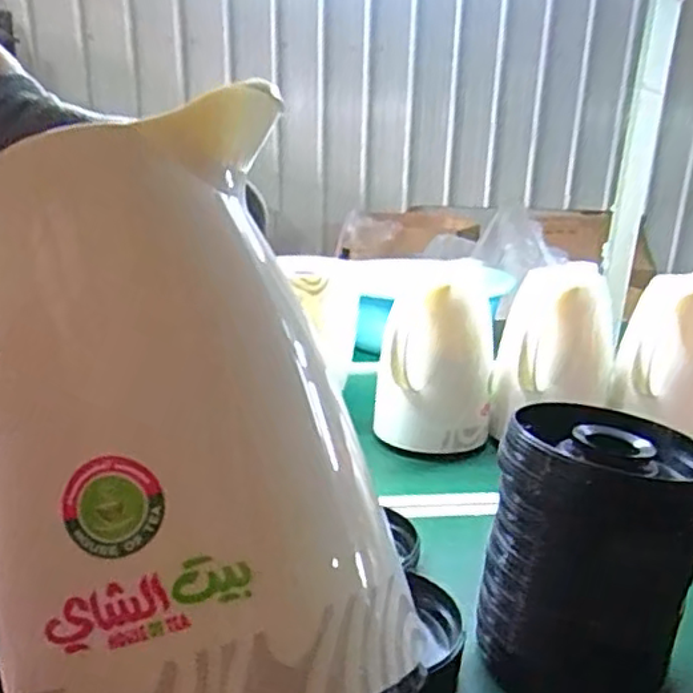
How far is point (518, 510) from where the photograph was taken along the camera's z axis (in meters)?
0.570

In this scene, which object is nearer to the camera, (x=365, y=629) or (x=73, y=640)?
(x=73, y=640)

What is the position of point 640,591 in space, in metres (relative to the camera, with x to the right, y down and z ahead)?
(0.215, 0.181, 0.530)

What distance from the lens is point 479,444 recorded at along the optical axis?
1054 millimetres

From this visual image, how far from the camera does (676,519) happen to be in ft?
1.674

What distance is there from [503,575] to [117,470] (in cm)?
43.0

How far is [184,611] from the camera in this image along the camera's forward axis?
22.1 cm

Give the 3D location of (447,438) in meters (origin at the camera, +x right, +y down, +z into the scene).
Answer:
(0.136, 0.130, 1.015)

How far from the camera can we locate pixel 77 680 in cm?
22.1

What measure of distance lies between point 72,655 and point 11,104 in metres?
0.240

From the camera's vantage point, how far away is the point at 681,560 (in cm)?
51.5

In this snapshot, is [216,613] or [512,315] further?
[512,315]

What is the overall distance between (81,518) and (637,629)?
0.455m

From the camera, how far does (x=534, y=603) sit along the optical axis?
1.855 feet

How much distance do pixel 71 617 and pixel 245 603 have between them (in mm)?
55

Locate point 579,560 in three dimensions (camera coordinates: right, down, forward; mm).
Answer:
(175, 163, 548)

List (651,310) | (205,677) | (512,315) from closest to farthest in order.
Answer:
(205,677) → (651,310) → (512,315)

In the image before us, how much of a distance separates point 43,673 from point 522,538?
0.416 metres

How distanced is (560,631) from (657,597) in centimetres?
7.7

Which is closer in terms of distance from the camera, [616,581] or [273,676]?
[273,676]

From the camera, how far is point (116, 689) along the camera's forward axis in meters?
0.216

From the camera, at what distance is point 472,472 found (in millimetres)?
974

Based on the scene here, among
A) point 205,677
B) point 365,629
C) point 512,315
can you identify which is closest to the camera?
point 205,677
